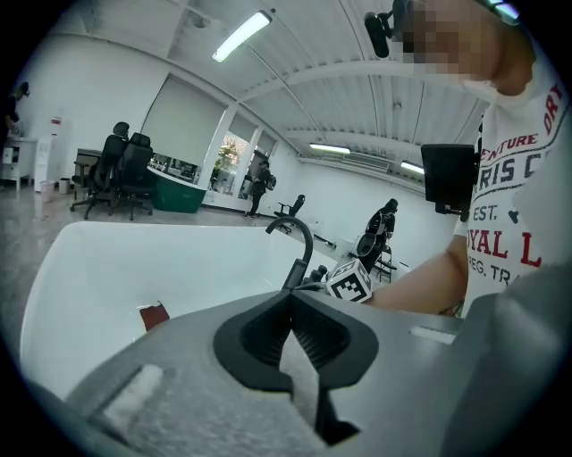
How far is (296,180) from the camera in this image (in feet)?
15.958

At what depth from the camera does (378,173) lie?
309.3 cm

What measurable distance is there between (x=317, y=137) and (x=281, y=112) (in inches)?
42.81

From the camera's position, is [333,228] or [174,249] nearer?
[174,249]

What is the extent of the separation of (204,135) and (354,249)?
4926mm

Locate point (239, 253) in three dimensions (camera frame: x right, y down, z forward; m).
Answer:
(-0.380, 0.237, 1.033)

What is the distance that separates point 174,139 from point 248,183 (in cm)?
216.7

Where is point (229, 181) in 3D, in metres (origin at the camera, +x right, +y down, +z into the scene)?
(-1.523, -1.147, 3.340)

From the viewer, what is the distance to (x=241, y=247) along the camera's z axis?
41.57 inches

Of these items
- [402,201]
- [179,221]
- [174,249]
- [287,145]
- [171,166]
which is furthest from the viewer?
[287,145]

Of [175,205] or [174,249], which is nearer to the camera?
[174,249]

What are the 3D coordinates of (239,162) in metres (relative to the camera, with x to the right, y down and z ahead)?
(-1.271, -1.661, 3.321)

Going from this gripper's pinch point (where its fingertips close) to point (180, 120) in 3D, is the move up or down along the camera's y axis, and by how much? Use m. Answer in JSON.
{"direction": "up", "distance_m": 2.174}

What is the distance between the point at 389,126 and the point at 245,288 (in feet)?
10.656

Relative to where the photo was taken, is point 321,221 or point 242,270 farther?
point 321,221

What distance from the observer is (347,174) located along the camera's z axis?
385.0 cm

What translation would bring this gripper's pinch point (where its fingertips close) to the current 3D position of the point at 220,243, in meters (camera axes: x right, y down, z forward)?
(-0.476, 0.080, 0.782)

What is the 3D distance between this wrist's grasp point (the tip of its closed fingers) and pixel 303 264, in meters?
0.297

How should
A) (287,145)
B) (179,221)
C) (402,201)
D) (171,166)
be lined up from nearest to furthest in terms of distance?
1. (179,221)
2. (171,166)
3. (402,201)
4. (287,145)

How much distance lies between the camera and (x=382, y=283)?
8.002 feet

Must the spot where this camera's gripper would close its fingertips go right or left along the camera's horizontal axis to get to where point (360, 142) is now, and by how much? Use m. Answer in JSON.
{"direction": "right", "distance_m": 1.619}

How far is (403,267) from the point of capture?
2.598 meters

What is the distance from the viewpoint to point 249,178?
3719 mm

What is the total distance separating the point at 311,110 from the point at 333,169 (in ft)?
7.021

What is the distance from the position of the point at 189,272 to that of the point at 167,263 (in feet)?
0.508

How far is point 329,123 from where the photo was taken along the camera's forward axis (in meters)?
2.536

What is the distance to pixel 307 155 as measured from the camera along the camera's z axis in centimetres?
459.7
